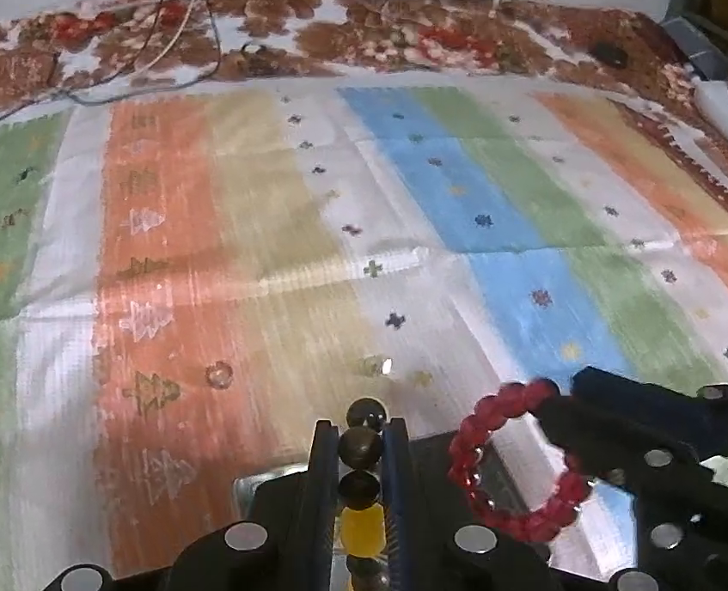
Q1. how far away is point 447,557 from the camera in this shot
A1. Approx. 7.5cm

Q2. Tell me how far into the scene point 679,399 sits, measured from the camera.
A2. Approx. 13.7cm

Q3. What's the spatial distance between point 237,369 and point 333,222?
A3. Approx. 18.5cm

Q4. Between point 443,201 and point 659,45, how far is it?
A4. Approx. 90.3cm

Q5. Can you tell how far point 237,369 is from the camera?
A5. Approx. 36.5cm

Q6. Given point 333,222 and point 659,45, return the one farther from the camera.
A6. Point 659,45

